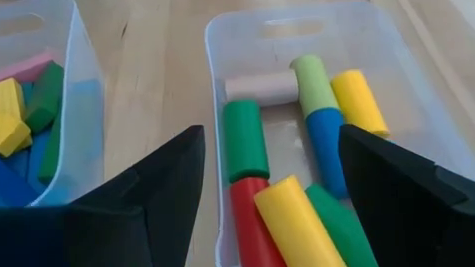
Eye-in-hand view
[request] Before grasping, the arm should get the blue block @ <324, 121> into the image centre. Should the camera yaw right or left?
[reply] right
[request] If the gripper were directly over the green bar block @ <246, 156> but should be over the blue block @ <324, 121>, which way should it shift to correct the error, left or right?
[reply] right
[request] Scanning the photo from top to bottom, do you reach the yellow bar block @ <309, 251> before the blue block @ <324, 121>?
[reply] no
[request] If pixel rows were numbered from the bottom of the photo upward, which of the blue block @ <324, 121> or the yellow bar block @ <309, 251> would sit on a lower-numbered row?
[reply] the yellow bar block
